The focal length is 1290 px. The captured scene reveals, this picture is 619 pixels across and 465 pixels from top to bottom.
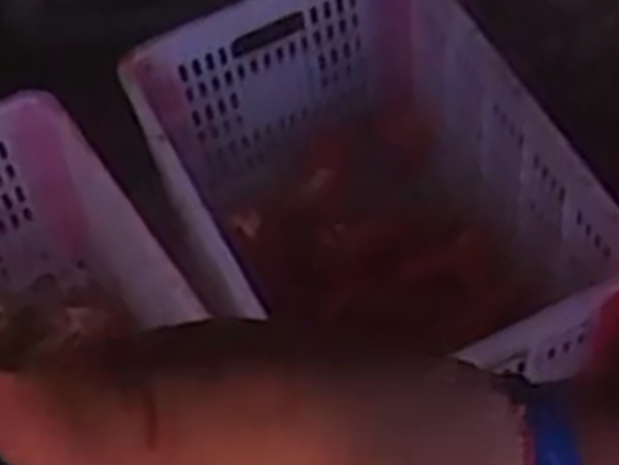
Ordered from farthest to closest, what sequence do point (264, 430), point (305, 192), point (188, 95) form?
point (305, 192) → point (188, 95) → point (264, 430)

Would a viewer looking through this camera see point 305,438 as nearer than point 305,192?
Yes

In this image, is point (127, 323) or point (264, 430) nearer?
point (264, 430)

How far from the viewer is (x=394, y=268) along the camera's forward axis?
1.423 meters

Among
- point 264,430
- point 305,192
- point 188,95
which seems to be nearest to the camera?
point 264,430

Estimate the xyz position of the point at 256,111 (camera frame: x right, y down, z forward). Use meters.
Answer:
(-0.063, -0.141, 1.526)

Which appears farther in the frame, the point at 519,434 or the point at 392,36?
the point at 392,36

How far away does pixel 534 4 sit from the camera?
1525 millimetres

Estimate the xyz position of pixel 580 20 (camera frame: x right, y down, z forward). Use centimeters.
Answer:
(32.2, -25.0, 155.0)

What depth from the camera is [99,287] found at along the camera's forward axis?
1.549 metres

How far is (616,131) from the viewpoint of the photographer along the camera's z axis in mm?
1525

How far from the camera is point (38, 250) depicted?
1497mm

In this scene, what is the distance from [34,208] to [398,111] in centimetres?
45.8

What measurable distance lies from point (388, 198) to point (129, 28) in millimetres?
437

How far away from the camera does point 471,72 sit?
1386mm

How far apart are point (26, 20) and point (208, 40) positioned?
0.391m

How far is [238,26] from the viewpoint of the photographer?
143.2cm

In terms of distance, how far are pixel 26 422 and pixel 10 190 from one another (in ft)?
4.033

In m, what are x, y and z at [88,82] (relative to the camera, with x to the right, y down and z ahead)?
(-0.299, -0.202, 1.748)

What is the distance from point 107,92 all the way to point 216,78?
0.304 meters

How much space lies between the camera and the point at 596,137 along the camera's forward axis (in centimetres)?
152.4

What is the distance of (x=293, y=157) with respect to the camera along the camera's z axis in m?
1.578
